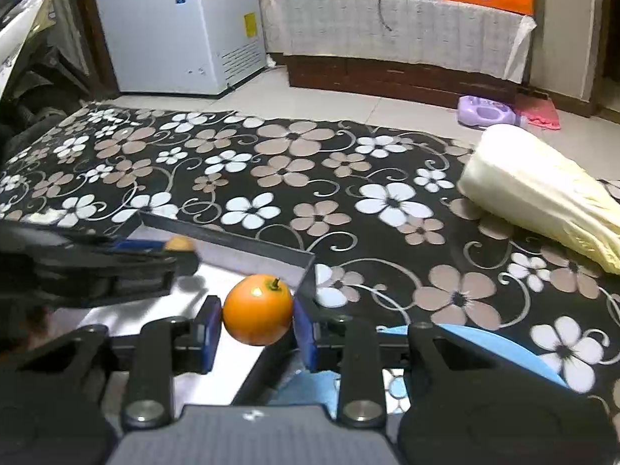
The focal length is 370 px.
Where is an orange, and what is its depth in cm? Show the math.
Location: (258, 308)
Edges: (254, 345), (261, 274)
Size in pixels = √((261 − 254)² + (345 − 274)²) = 71 px
Actual size ≈ 2.7 cm
Distance from the camera = focal length × actual size / size in pixels = 370 × 2.7 / 71 = 14.1 cm
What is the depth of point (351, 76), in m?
1.667
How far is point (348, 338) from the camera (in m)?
0.084
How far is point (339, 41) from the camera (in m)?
1.578
